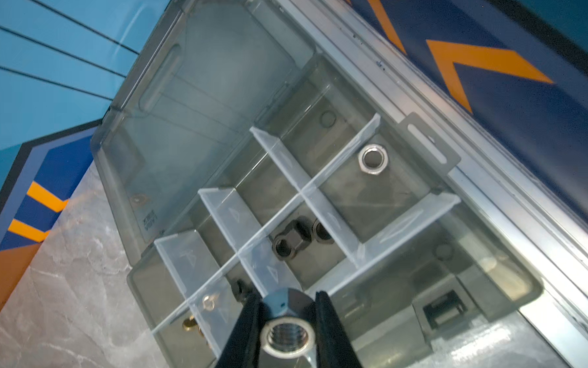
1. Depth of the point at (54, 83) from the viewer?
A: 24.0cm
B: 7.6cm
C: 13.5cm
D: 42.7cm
A: 24.0cm
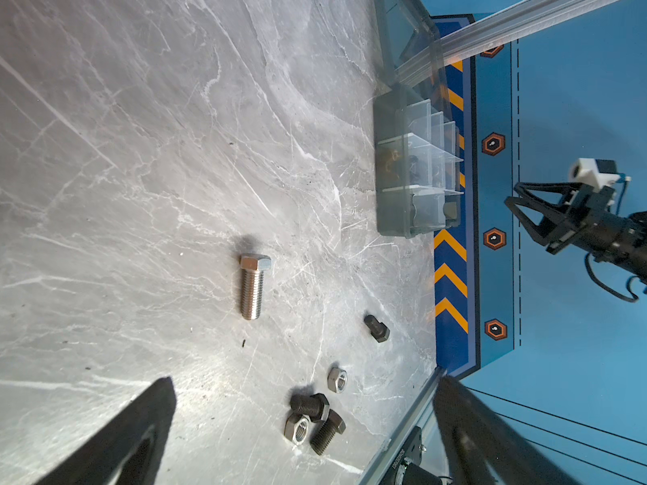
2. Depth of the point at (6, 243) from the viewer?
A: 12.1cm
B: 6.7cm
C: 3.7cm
A: 12.1cm
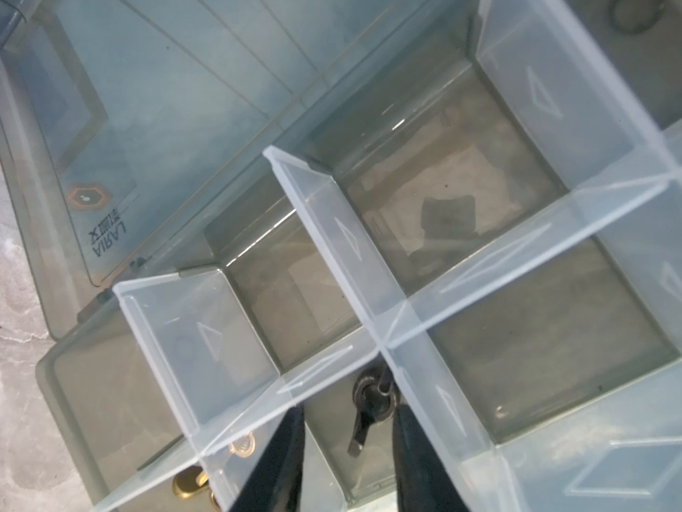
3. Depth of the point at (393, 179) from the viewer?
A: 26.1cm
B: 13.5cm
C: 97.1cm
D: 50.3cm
B: 13.5cm
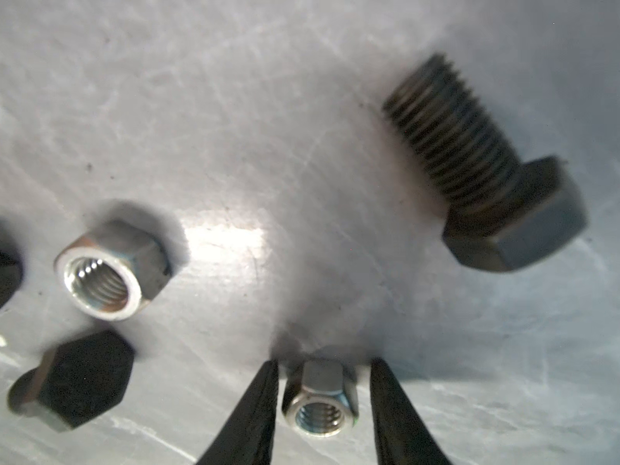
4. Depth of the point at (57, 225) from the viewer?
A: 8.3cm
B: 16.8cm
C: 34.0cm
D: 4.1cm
A: 8.3cm
